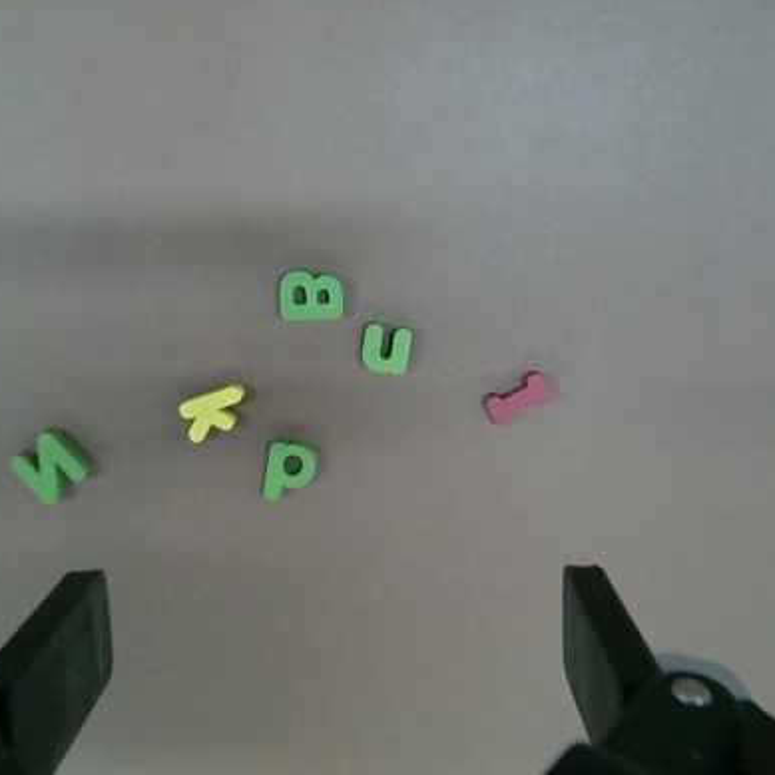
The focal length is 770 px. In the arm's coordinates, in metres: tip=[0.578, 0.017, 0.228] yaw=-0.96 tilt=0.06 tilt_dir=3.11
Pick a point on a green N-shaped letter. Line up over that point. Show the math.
Green N-shaped letter: pixel (58, 461)
Where the gripper would land: (377, 346)
Error right in the picture ≈ -0.167 m
Error up in the picture ≈ -0.060 m
Picture right, in the arm's axes = (cos(yaw), sin(yaw)) = (cos(-0.96), sin(-0.96)) = (0.574, -0.819)
Picture up, in the arm's axes = (-sin(yaw), cos(yaw)) = (0.819, 0.574)
Move = error right · picture right + error up · picture up = -0.167 · (0.574, -0.819) + (-0.060) · (0.819, 0.574) = (-0.145, 0.102) m
Target = tip + move = (0.578, 0.017) + (-0.145, 0.102) = (0.433, 0.119) m
Distance to move = √((-0.145)² + 0.102²) = 0.177 m
Lined up before moving (within 0.02 m)? 0.177 ≥ 0.02, so no
